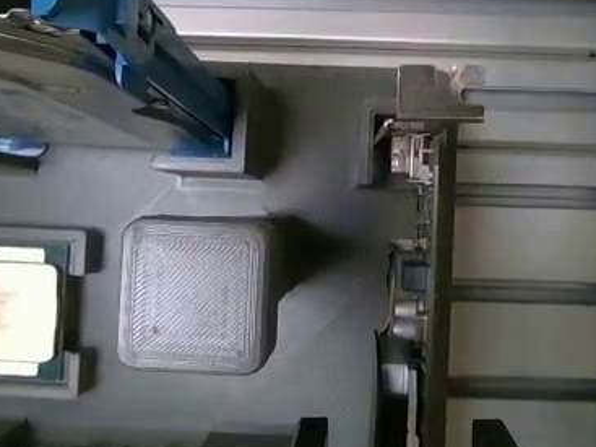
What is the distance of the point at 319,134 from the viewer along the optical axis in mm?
261

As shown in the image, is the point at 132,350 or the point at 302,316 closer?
the point at 132,350

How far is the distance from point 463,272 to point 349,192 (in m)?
0.058

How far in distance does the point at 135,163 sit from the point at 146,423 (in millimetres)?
105

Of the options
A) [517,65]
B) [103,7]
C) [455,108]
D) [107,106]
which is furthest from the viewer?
[517,65]

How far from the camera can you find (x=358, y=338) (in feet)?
0.854

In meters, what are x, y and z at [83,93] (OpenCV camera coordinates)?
(-0.052, -0.032, 0.158)

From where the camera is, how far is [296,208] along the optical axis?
26.2cm

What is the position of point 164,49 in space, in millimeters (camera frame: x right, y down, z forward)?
(-31, -42, 153)

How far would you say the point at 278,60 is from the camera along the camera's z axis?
0.267 metres

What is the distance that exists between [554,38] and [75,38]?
8.07 inches

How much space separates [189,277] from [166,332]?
1.1 cm

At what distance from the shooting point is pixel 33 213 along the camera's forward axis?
0.270 metres

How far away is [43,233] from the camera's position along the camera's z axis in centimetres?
26.1

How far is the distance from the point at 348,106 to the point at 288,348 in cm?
10.1

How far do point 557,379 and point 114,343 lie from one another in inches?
7.15

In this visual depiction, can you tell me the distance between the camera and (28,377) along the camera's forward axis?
0.854 ft

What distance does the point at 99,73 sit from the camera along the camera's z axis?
138 millimetres

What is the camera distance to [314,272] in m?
0.262

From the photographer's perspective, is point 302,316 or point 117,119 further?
point 302,316

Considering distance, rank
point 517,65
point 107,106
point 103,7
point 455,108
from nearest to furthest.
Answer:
point 103,7 < point 455,108 < point 107,106 < point 517,65

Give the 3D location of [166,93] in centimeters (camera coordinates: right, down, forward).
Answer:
(-3.3, -3.3, 16.4)

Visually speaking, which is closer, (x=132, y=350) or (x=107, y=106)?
(x=132, y=350)
